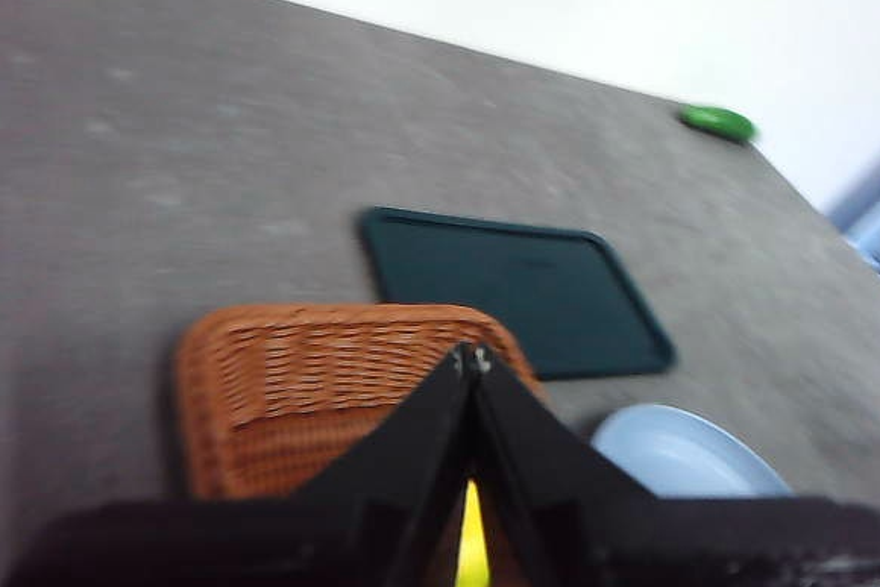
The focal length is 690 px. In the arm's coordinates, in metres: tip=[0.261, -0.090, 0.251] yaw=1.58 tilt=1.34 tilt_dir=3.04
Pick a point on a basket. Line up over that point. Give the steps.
Basket: pixel (310, 386)
Where the gripper would land: below the image
Error right in the image ≈ 0.002 m
Error up in the image ≈ 0.164 m
Image right, in the arm's axes = (cos(yaw), sin(yaw)) = (cos(1.58), sin(1.58)) = (-0.009, 1.000)
Image up, in the arm's axes = (-sin(yaw), cos(yaw)) = (-1.000, -0.009)
Move = error right × image right + error up × image up = 0.002 × (-0.009, 1.000) + 0.164 × (-1.000, -0.009) = (-0.164, 0.001) m
Goal = tip + move = (0.261, -0.090) + (-0.164, 0.001) = (0.097, -0.089) m
Distance to move = √((-0.164)² + 0.001²) = 0.164 m
Lined up before moving (within 0.02 m)? 0.164 ≥ 0.02, so no
